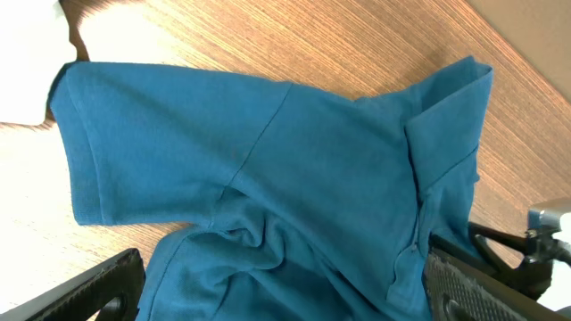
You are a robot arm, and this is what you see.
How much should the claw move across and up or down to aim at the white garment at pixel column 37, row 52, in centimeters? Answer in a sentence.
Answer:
The sideways and vertical offset from the gripper's axis to the white garment at pixel column 37, row 52 is 19.4 centimetres left and 5.0 centimetres up.
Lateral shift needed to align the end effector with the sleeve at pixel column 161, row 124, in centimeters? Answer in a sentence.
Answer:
Compared with the fingertips, the sleeve at pixel column 161, row 124 sits off to the side by 10.2 centimetres left.
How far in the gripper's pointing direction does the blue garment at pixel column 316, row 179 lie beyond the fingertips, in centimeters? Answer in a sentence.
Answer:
The along-axis distance from the fingertips to the blue garment at pixel column 316, row 179 works out to 17.8 centimetres.
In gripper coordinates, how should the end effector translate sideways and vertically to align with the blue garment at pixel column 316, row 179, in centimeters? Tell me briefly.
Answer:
You'd move 3.0 centimetres right and 7.0 centimetres down.
